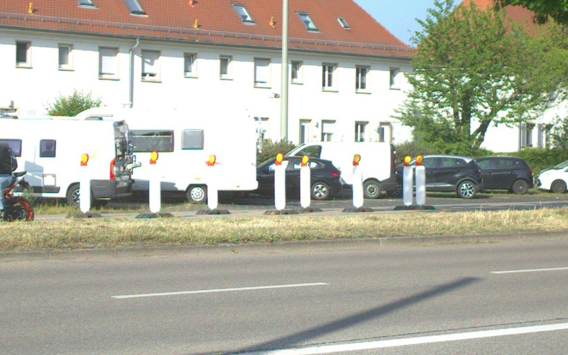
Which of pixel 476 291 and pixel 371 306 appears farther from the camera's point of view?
pixel 476 291

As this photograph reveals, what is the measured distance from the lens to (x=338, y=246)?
23.5 m

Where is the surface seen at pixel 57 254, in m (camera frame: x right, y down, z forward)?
(-2.72, 0.91, 20.00)

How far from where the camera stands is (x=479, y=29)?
71.9 m

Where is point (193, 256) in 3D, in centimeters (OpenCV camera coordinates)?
(-117, 101, 2152)

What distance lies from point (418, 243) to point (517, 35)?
157 ft

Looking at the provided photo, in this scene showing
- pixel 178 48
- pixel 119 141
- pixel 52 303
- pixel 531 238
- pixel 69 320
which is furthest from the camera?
pixel 178 48

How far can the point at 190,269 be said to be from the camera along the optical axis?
19861mm

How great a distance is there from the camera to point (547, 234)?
2713 centimetres

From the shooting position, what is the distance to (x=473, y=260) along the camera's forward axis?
75.1 feet

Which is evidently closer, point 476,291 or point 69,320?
point 69,320

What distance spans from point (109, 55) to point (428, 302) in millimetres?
58102

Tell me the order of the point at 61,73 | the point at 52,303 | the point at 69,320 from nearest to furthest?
the point at 69,320 → the point at 52,303 → the point at 61,73

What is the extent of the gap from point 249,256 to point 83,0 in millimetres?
53531

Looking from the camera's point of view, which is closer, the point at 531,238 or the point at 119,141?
the point at 531,238

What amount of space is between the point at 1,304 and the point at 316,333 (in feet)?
10.6

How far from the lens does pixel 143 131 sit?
47231mm

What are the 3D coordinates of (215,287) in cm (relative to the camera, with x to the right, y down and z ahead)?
(-72, 115, 1753)

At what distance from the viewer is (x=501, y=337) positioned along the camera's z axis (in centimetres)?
1403

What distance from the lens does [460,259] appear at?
2286cm

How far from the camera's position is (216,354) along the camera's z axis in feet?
40.0

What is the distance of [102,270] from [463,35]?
51170 mm

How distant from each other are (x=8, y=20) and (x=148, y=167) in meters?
25.3
